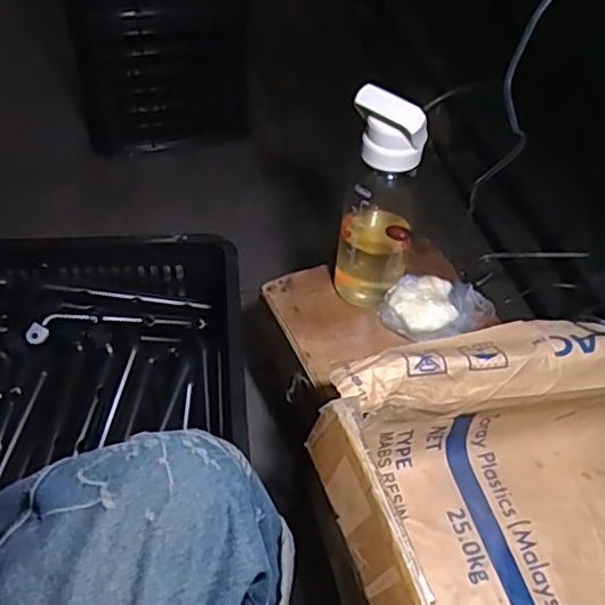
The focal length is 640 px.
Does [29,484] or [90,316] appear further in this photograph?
[90,316]

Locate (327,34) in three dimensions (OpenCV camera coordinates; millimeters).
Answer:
(50, -548, 1308)

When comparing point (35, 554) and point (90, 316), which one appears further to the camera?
point (90, 316)

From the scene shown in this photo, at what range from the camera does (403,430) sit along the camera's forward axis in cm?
66.1

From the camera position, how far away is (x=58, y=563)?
1.347 ft

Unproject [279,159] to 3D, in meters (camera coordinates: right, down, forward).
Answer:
(-0.047, -0.291, 1.296)

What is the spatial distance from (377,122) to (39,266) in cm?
44.1

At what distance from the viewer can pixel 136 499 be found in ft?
1.413

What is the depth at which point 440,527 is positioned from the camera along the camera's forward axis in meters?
0.650

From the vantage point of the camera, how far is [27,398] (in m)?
0.719

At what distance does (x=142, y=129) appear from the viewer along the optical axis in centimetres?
130.4

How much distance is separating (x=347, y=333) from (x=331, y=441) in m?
0.232

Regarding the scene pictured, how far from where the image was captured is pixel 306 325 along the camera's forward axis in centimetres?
80.6

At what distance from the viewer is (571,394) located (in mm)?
635

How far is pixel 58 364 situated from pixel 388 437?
1.249ft

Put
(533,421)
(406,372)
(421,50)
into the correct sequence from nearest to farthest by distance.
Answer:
(406,372)
(533,421)
(421,50)

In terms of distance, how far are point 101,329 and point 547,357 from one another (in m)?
0.510

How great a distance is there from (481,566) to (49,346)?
52.4 cm

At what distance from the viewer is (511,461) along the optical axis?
692 mm

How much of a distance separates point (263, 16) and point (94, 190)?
469 mm

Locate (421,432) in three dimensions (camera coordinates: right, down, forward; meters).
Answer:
(0.124, 0.135, 0.667)

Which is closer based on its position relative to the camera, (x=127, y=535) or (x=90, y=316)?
(x=127, y=535)

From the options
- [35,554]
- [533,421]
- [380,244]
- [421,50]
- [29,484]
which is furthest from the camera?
[421,50]
